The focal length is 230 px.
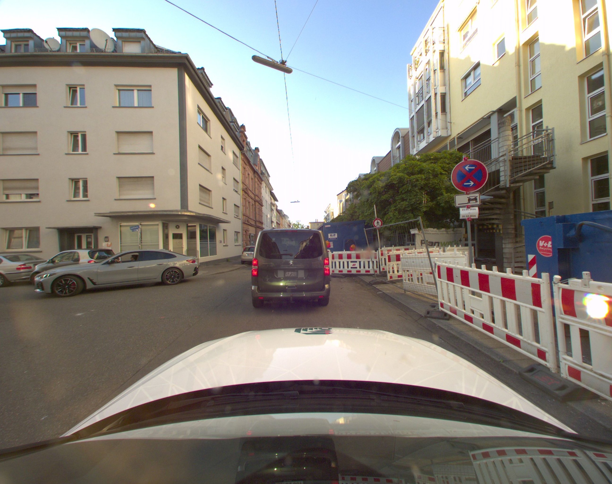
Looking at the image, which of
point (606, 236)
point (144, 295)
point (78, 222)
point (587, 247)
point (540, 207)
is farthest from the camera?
point (78, 222)

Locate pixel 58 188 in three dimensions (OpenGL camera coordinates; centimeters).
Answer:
(-1481, 302, -1348)

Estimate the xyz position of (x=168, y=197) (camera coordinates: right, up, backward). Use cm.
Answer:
(-851, 255, -1374)

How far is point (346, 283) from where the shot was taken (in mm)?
8653

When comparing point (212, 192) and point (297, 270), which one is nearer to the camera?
point (297, 270)

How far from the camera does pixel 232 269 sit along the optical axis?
14.2 m

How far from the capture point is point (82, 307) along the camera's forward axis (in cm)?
603

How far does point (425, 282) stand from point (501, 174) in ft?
19.4

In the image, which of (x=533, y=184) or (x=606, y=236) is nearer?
(x=606, y=236)

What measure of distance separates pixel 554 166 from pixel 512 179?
1.16 meters

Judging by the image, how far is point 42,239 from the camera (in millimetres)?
13379

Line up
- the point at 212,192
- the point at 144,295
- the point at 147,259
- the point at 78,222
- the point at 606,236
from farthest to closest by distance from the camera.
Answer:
1. the point at 212,192
2. the point at 78,222
3. the point at 147,259
4. the point at 144,295
5. the point at 606,236

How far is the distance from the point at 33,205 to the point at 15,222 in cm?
135

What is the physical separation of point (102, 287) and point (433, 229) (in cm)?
1267

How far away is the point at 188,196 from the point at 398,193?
1217 cm

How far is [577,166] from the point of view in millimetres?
8109

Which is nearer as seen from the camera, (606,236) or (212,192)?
(606,236)

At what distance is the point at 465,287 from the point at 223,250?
1923cm

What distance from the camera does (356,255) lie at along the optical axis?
1014 centimetres

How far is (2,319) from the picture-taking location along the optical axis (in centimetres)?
535

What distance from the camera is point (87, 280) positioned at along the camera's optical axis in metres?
7.61

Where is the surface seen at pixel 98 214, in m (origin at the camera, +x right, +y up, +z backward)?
(-11.65, 1.40, -12.57)

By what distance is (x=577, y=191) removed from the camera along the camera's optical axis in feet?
26.7
